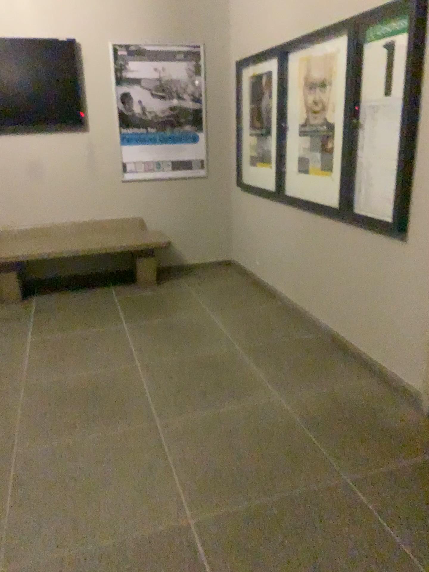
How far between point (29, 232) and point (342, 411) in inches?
131

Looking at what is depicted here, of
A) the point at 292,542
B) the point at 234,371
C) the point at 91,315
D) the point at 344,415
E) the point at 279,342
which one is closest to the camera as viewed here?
the point at 292,542

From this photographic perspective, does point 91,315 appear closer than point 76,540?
No

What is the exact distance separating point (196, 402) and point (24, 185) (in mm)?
2881

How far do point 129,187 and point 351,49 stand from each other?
2.55 metres

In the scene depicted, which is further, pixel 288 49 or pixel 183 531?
pixel 288 49

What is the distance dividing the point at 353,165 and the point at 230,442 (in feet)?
5.75

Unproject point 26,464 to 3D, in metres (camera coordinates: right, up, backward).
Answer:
(-0.84, -0.83, -2.16)

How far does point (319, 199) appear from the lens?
10.9 ft

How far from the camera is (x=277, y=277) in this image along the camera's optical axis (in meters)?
4.13

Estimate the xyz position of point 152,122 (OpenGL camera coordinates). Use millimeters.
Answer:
(-592, 1506, -4605)

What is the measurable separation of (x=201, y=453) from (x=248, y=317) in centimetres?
163

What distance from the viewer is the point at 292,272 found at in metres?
3.85

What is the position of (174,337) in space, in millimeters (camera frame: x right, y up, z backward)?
(-281, -413, -3434)

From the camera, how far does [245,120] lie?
14.4ft

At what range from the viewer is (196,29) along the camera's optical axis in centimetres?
455

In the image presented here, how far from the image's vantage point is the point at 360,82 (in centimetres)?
272

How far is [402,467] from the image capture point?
82.1 inches

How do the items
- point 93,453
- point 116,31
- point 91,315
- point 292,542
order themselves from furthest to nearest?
point 116,31
point 91,315
point 93,453
point 292,542

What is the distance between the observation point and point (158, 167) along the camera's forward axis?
15.6 ft

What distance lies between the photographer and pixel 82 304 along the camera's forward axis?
13.5 ft

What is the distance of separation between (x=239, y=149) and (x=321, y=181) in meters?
1.59

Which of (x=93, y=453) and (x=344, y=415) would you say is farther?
(x=344, y=415)
